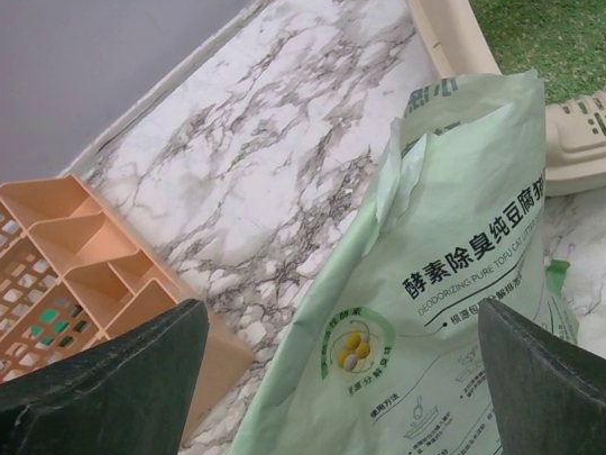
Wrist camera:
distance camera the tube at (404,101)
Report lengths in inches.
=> No tube in view, so I can't say.
